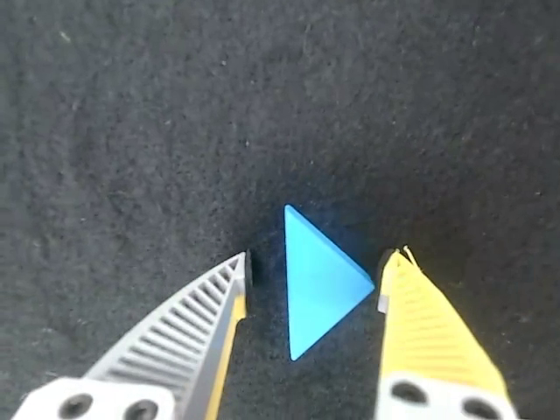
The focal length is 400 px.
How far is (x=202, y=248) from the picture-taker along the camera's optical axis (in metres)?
0.11

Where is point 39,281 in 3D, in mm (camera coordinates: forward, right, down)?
(113, -65, 21)

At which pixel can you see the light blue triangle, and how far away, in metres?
(320,293), 0.117 metres

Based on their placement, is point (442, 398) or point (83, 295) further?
point (83, 295)

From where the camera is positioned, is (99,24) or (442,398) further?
(99,24)

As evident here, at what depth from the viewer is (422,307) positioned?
98mm

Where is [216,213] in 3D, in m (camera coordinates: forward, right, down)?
(0.110, -0.015, 0.002)

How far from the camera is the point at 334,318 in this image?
0.389ft

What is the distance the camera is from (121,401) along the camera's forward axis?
7.0cm

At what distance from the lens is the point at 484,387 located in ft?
0.25

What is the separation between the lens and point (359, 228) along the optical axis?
0.377ft

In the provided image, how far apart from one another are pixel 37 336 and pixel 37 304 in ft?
0.04

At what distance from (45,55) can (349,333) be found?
0.368 feet

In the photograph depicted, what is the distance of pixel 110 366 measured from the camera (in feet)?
0.27

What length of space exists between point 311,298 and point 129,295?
0.172 ft

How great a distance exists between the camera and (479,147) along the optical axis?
0.11m

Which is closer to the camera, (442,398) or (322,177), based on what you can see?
(442,398)
